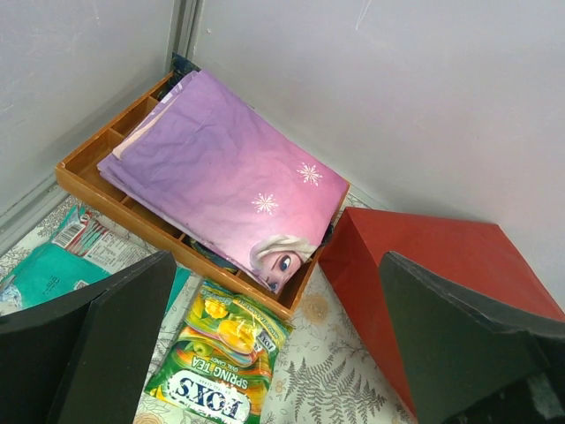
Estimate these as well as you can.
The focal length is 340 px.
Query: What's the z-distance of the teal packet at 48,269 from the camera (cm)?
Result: Roughly 37.8 cm from the viewpoint.
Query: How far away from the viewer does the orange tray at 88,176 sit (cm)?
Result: That's 44.4 cm.
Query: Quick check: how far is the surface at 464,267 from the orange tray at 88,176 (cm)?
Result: roughly 51.9 cm
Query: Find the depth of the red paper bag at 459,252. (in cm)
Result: Depth: 49.3 cm.
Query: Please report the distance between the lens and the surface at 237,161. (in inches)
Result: Roughly 18.2 in from the viewpoint.
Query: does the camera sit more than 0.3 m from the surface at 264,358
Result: Yes.
